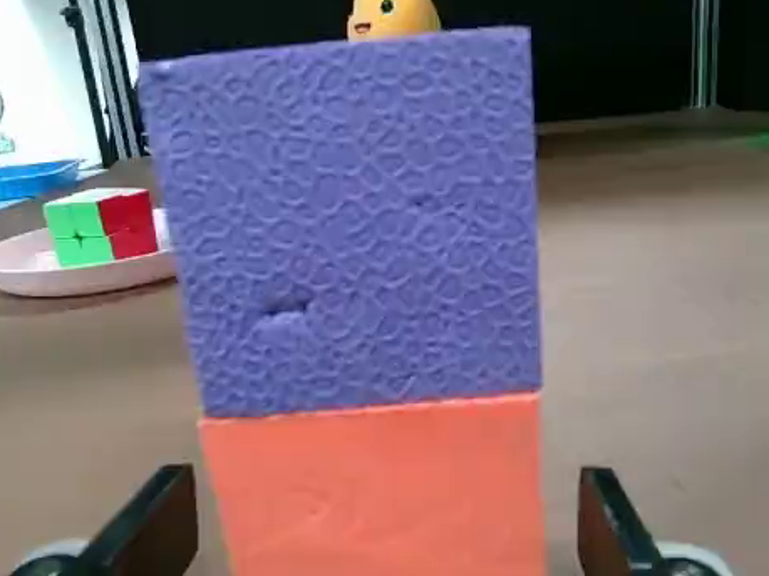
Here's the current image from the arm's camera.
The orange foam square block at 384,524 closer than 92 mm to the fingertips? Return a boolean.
True
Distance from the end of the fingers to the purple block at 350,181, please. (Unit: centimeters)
The distance from the fingertips to the purple block at 350,181 is 8.4 cm.
